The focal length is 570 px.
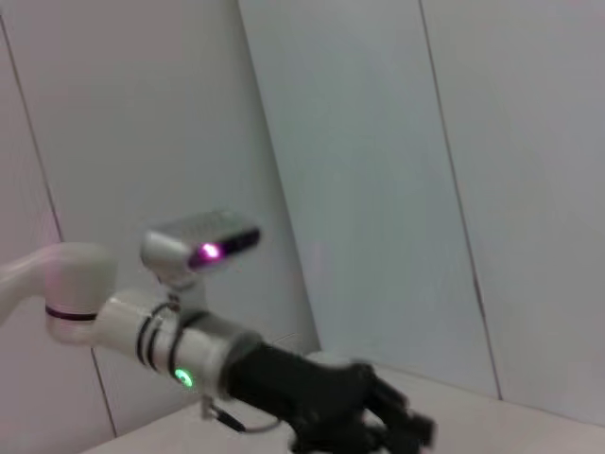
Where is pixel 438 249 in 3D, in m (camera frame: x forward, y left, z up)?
(0.750, -0.169, -0.027)

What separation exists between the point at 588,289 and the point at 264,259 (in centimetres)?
60.0

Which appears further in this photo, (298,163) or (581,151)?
(298,163)

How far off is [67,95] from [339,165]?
0.438 metres

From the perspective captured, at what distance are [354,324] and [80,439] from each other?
467mm

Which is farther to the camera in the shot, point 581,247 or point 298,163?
point 298,163

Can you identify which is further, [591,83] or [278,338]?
[278,338]

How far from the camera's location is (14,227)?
867 millimetres

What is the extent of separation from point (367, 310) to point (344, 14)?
0.445 m

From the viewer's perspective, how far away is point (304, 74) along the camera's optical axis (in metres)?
0.916

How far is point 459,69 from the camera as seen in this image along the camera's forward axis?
663 mm

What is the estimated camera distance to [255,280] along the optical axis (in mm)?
1052

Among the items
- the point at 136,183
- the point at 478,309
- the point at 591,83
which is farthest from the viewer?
the point at 136,183

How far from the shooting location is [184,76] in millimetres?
992

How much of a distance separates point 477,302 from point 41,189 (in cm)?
66.0

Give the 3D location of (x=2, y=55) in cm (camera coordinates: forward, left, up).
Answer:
(85.7, 45.5, 25.7)

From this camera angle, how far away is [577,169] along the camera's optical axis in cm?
56.9

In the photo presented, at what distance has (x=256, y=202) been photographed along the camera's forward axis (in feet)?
3.474

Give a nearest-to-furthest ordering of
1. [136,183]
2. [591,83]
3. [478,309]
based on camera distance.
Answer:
1. [591,83]
2. [478,309]
3. [136,183]

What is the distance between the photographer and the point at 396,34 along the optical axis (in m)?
0.735

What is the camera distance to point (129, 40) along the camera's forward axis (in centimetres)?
94.3

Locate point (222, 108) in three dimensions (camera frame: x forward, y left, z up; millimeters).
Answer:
(1028, 155, 216)

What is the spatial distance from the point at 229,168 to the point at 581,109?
0.630 metres
